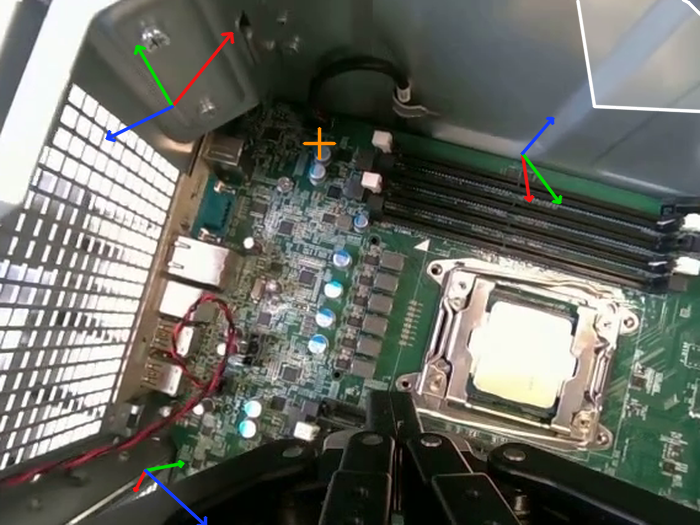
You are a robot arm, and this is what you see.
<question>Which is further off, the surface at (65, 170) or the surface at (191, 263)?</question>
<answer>The surface at (191, 263) is the more distant one.</answer>
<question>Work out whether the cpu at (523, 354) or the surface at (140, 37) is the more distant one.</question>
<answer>That's the cpu at (523, 354).</answer>
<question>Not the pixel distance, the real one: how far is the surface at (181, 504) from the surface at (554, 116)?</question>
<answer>I'd say 7.6 inches.</answer>
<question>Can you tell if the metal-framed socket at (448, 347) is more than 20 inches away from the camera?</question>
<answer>nope</answer>
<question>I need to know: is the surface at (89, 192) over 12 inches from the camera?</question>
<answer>nope</answer>
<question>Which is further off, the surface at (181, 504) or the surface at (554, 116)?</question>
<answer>The surface at (554, 116).</answer>
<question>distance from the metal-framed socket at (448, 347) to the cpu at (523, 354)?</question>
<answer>1.3 inches</answer>
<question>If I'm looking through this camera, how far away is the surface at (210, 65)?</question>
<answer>Maybe 6.1 inches.</answer>
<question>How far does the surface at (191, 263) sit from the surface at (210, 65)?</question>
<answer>roughly 3.3 inches</answer>
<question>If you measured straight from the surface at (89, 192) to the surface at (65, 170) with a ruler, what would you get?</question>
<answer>It's about 0.5 inches.</answer>
